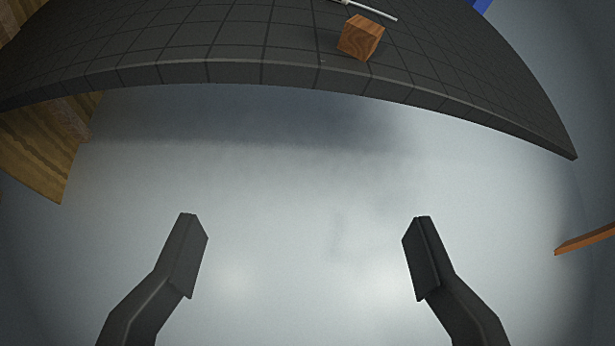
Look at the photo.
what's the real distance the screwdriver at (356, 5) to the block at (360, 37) About 0.135 m
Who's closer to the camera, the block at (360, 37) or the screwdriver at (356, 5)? The block
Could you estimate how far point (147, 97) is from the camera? About 0.887 m
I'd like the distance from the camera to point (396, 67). About 0.202 m
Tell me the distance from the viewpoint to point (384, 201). About 0.889 m
